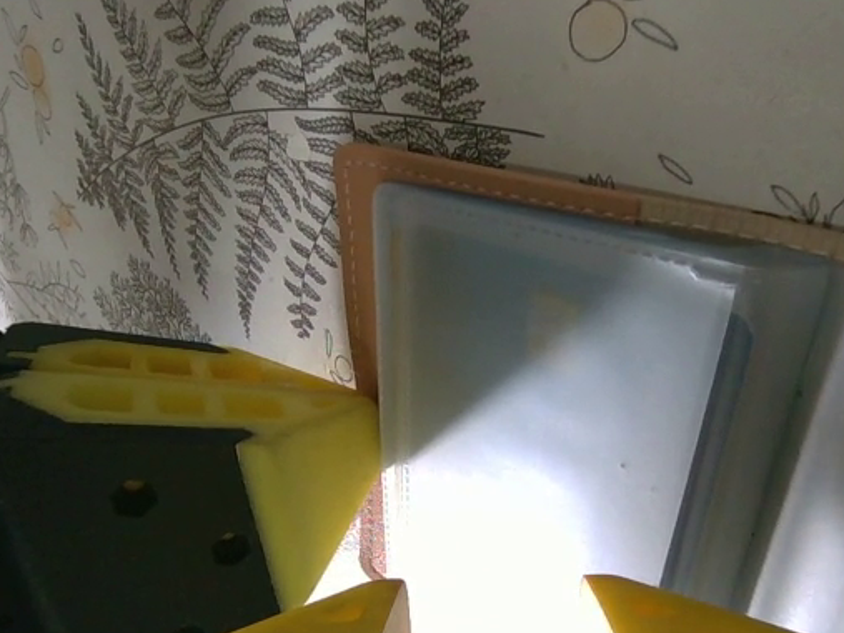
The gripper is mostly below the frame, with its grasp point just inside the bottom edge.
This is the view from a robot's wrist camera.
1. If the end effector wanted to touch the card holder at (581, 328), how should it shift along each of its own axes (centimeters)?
Right 1.2 cm, up 3.8 cm, forward 1.3 cm.
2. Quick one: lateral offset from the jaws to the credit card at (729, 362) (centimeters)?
Right 2.9 cm.
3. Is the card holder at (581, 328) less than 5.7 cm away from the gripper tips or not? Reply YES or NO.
YES.
